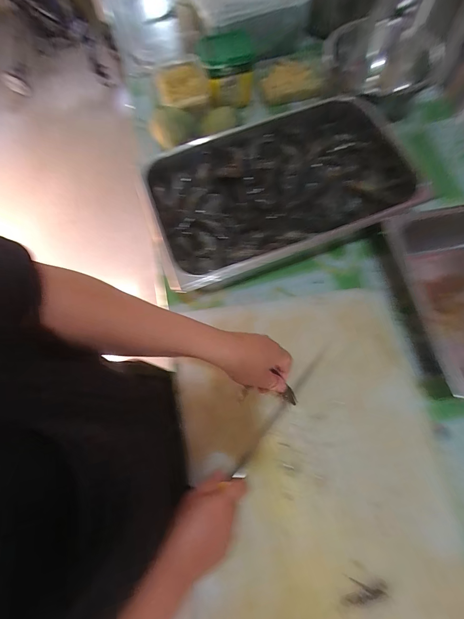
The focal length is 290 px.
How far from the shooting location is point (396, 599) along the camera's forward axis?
0.407m

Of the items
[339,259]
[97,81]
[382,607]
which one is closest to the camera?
[382,607]

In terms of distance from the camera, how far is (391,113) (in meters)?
0.717

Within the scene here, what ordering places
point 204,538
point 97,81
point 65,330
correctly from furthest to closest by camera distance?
point 97,81
point 204,538
point 65,330

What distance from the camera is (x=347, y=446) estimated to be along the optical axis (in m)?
0.476

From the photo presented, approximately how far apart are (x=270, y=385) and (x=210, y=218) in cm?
35.6

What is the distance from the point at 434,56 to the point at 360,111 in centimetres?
28.2

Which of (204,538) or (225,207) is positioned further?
(225,207)

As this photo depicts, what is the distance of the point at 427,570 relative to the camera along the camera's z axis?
41.3cm

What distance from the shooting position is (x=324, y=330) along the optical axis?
1.722 ft

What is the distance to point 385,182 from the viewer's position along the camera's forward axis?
592 millimetres

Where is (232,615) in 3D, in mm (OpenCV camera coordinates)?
(1, 430, 409)

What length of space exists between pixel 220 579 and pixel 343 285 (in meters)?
0.528

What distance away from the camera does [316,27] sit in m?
0.852

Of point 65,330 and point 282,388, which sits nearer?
point 65,330

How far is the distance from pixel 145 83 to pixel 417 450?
111.8 centimetres

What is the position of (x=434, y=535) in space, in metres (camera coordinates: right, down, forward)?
(0.296, 0.330, 0.426)

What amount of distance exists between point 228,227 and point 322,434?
0.415m

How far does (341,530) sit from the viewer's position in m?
0.443

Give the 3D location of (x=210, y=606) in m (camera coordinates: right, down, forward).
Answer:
(-0.031, 0.417, 0.409)

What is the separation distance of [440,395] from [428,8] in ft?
7.005

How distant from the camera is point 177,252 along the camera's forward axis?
56.1 centimetres

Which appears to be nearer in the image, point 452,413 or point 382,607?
point 382,607
